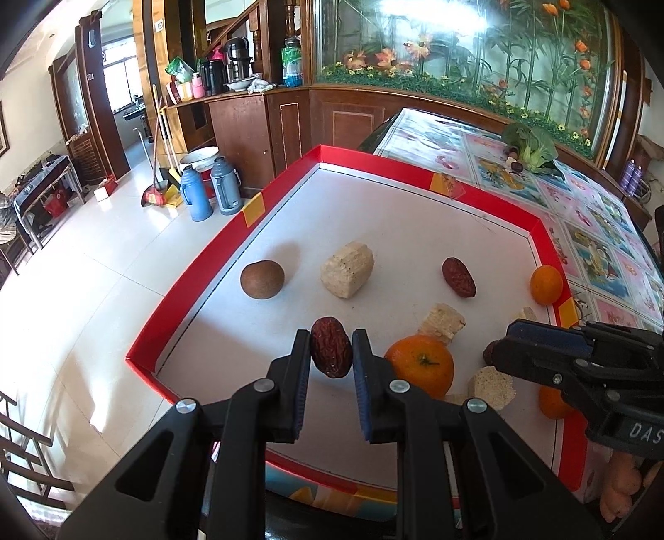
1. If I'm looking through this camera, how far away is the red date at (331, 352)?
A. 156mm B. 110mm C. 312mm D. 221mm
B
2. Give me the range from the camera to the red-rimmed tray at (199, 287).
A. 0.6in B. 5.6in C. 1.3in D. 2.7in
B
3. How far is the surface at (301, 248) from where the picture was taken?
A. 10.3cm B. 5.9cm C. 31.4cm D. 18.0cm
D
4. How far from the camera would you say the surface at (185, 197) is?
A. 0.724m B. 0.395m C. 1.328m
C
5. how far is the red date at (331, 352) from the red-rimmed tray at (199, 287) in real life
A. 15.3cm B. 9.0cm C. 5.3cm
B
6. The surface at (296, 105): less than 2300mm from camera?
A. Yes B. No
A
